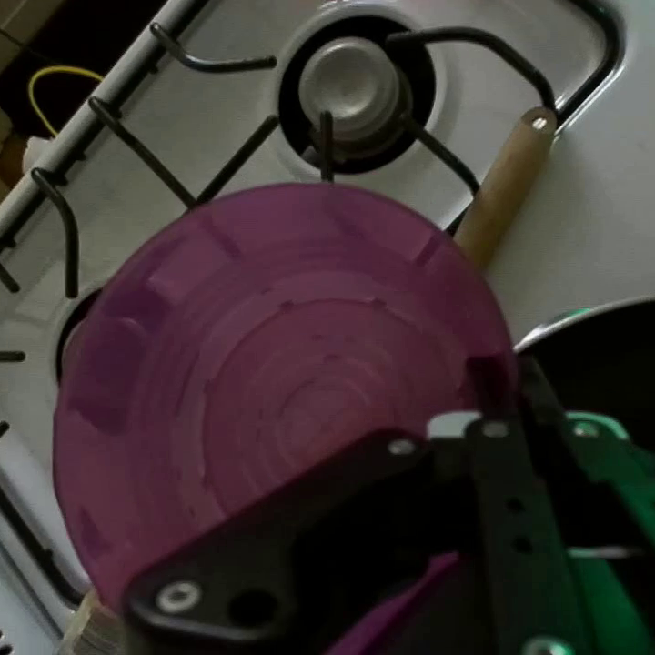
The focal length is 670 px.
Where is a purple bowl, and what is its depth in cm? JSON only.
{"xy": [298, 364], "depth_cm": 19.1}
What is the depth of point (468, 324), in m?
0.178
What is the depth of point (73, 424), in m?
0.173
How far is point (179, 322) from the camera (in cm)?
18.2
